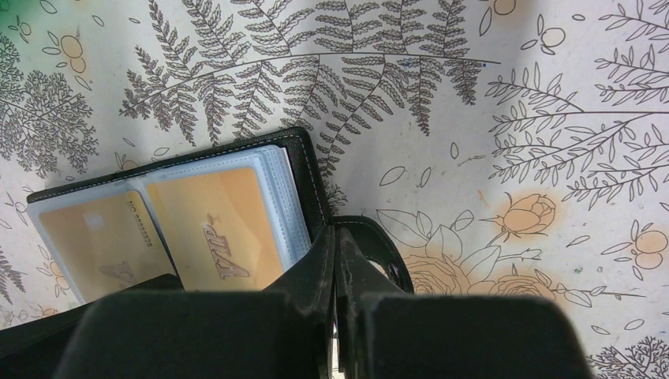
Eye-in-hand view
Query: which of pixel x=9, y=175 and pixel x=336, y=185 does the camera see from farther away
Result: Pixel x=9, y=175
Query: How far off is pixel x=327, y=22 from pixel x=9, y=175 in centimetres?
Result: 20 cm
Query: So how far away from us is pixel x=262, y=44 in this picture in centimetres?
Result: 14 cm
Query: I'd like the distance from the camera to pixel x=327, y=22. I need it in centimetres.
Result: 13 cm
